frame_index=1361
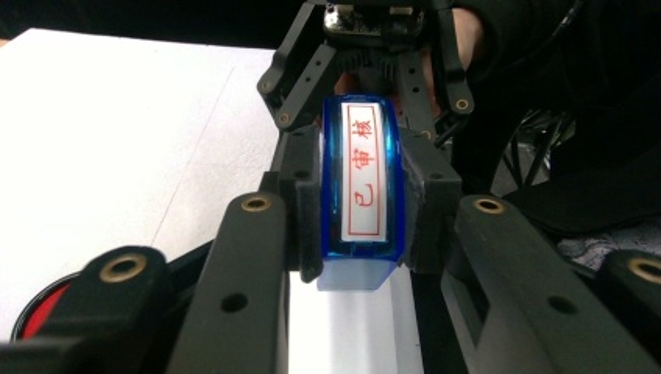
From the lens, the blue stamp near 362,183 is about 98 mm away.
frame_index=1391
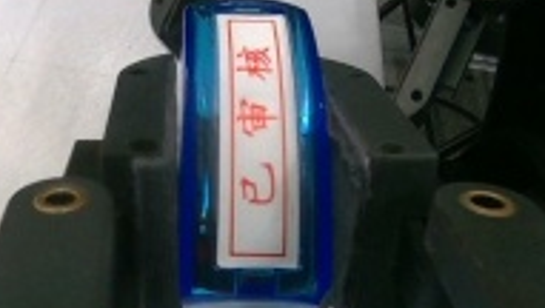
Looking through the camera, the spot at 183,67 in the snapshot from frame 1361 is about 439 mm away.
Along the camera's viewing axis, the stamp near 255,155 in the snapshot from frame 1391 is 98 mm out.
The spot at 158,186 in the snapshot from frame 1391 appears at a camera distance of 85 mm.
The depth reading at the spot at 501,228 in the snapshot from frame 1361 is 71 mm.
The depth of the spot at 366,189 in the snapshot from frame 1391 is 88 mm.
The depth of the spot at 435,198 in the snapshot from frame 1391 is 85 mm.
